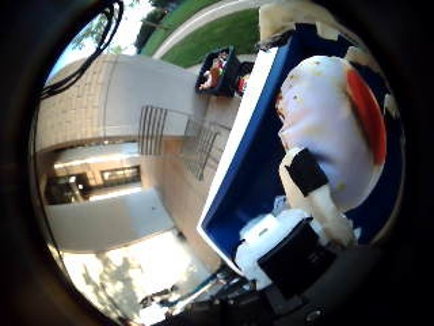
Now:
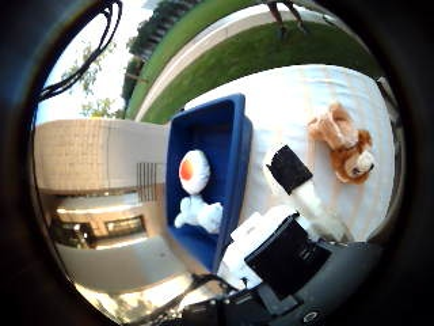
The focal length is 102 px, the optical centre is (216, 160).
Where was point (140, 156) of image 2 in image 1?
[147, 99]
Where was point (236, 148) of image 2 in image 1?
moved
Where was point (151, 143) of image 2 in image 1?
[164, 84]
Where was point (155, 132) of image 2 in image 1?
[171, 72]
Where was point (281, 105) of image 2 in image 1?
out of view
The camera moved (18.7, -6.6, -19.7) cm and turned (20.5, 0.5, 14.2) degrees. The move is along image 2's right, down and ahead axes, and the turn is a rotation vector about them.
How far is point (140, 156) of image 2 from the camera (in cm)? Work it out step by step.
Same point in image 1: (147, 99)
Lens distortion: too large to triangulate
Estimated depth ≈ 112.9 cm
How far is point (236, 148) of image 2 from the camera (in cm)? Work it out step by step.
Same point in image 1: it moved, so can't triangulate
Estimated depth ≈ 14.6 cm
